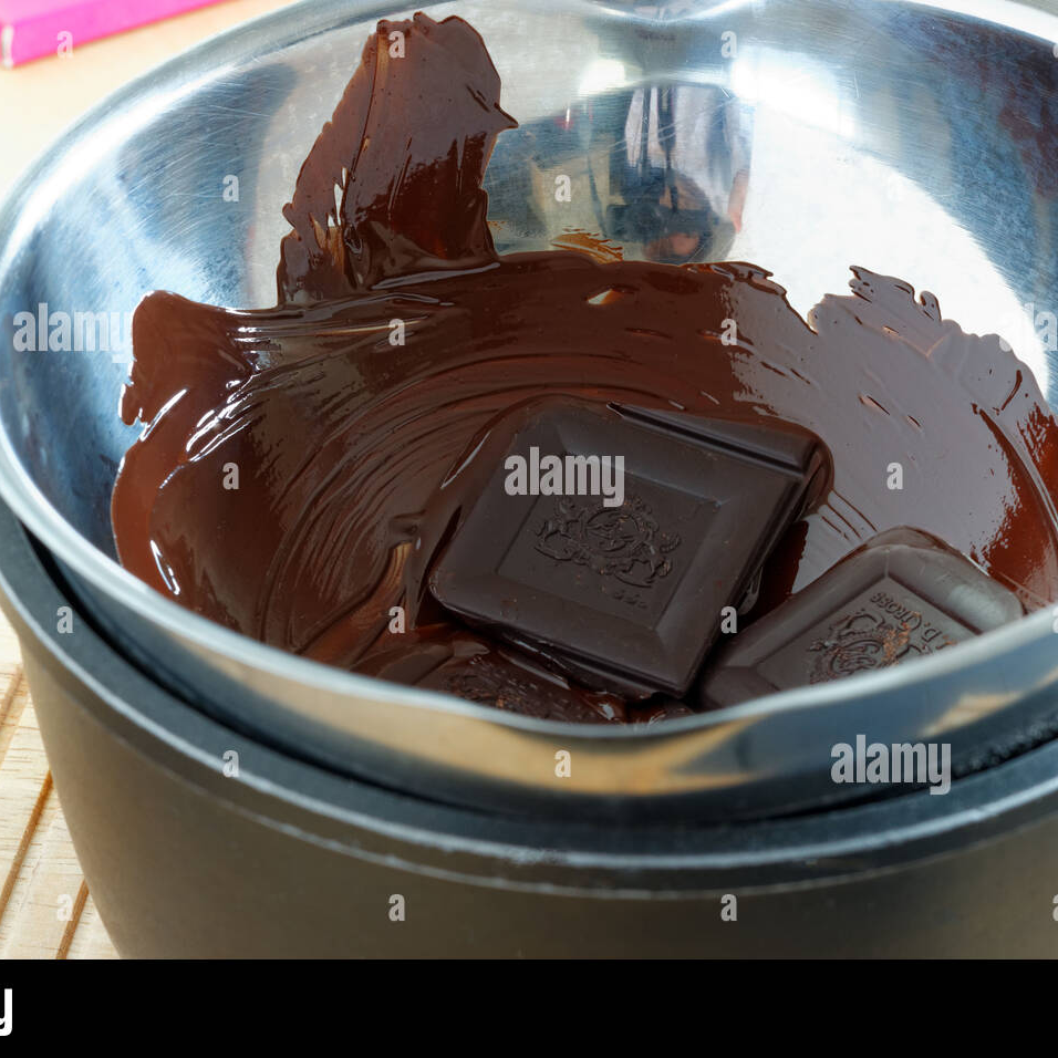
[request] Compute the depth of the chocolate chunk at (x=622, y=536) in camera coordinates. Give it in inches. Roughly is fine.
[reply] ~13 in.
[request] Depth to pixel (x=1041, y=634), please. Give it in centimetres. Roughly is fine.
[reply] ~25 cm.
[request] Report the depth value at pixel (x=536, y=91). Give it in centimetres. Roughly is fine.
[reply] ~35 cm.
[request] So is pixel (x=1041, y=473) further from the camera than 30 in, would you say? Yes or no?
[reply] No.
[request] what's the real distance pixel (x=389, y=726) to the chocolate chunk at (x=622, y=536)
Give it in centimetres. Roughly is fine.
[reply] ~9 cm.
